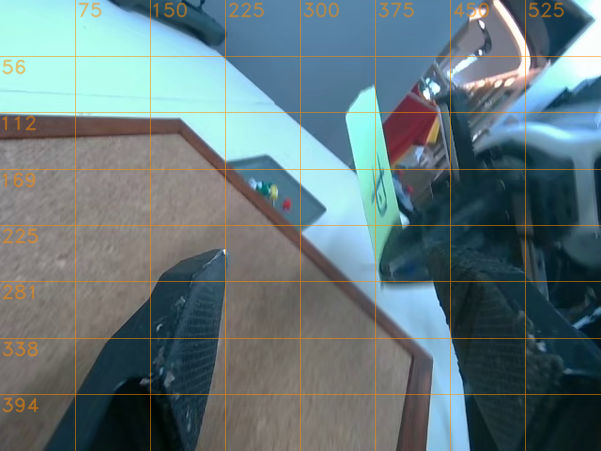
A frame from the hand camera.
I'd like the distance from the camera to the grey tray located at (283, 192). 39.0 centimeters
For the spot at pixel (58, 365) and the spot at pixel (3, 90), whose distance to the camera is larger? the spot at pixel (3, 90)
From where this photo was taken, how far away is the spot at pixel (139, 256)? 18.4 centimeters
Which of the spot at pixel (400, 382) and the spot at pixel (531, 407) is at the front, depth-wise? the spot at pixel (531, 407)
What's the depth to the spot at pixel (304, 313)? 23.6 centimeters
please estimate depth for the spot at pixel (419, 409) 23.5 centimeters
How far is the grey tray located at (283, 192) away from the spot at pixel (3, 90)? 23.8 centimeters
